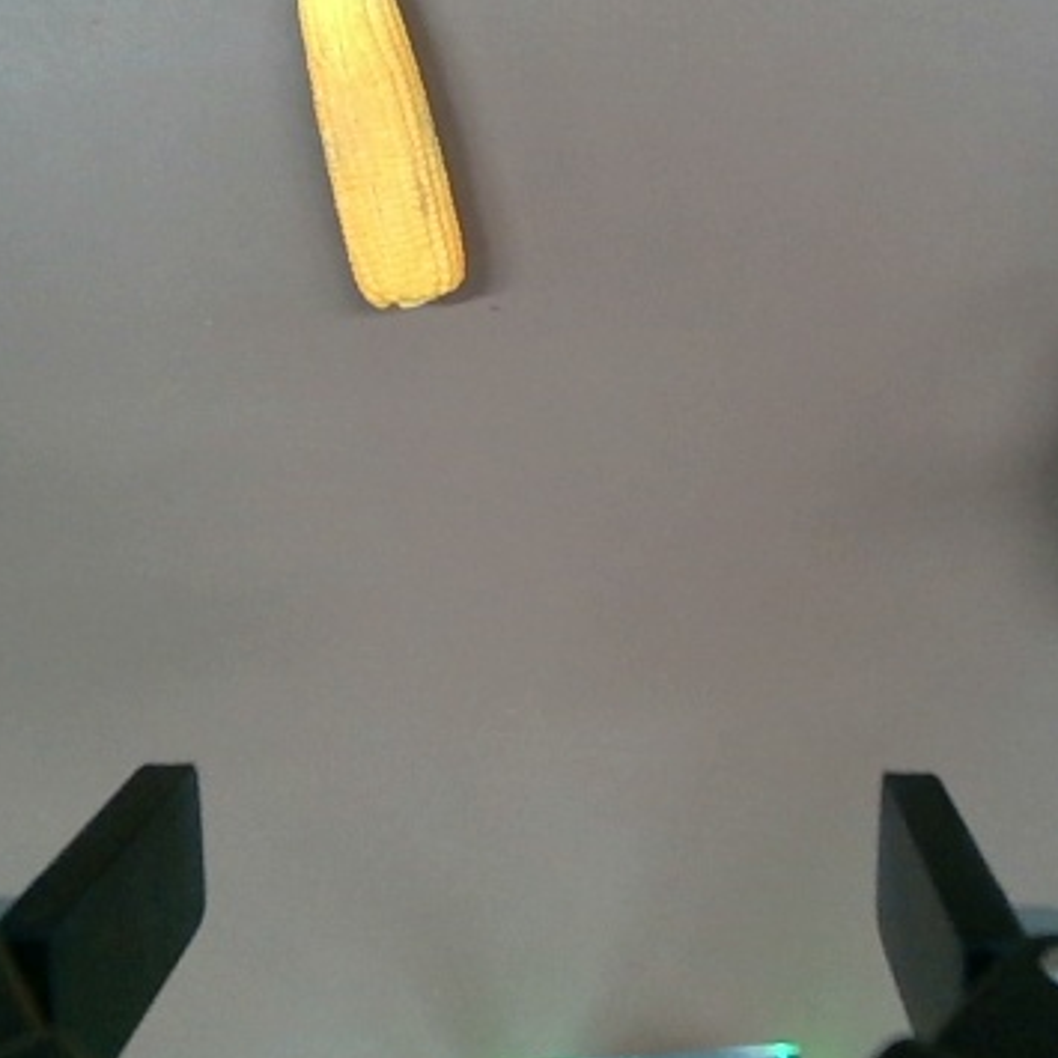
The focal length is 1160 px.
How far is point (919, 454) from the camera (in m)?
0.57
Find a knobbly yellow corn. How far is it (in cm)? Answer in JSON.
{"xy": [371, 99], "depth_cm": 49.7}
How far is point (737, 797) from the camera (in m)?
0.62
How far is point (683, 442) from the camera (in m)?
0.57
